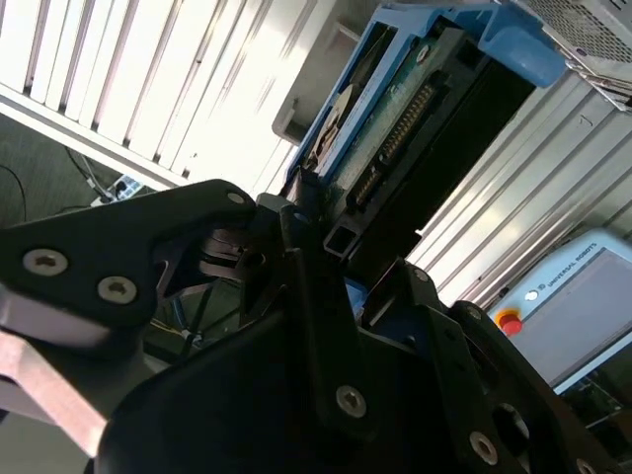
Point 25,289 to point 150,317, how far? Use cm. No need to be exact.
2 centimeters
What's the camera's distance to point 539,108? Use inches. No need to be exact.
18 inches
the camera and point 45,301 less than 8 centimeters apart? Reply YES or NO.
YES
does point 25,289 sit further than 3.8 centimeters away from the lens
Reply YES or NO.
YES
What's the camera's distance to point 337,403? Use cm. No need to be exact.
6 centimeters
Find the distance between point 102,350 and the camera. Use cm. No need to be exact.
6 centimeters
